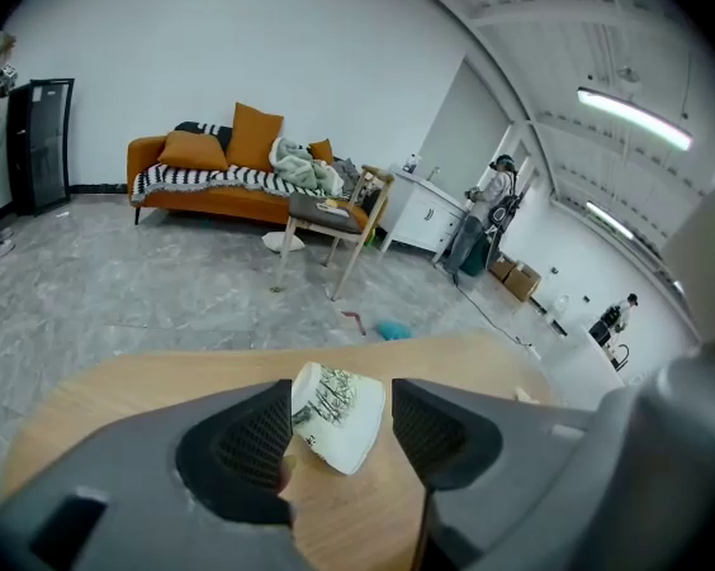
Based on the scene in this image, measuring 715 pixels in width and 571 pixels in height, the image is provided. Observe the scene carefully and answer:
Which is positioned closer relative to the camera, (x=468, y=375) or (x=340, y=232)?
(x=468, y=375)

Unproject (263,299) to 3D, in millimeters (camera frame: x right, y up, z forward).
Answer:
(-435, -65, 823)

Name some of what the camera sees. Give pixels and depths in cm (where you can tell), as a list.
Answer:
- wooden chair (331,222): 75.7 cm
- crumpled paper cup (339,413)
- orange sofa (221,203): 89.5 cm

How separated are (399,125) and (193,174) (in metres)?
1.826

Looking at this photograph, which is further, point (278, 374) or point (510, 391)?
point (510, 391)

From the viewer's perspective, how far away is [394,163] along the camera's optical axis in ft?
5.967

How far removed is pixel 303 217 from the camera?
69.4 cm

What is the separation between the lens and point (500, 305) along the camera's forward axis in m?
2.388

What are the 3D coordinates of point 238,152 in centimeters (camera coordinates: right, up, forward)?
(-80.2, 92.6, 102.2)

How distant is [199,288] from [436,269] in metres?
2.317

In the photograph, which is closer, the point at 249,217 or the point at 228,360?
the point at 228,360

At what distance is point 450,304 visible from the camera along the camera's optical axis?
164.2cm

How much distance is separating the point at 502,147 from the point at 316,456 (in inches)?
156.36

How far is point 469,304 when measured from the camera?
186.6cm

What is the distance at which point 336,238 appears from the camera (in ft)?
3.880

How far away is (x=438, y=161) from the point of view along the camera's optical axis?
6.620 ft

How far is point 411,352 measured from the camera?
295mm

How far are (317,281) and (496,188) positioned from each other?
2024 millimetres
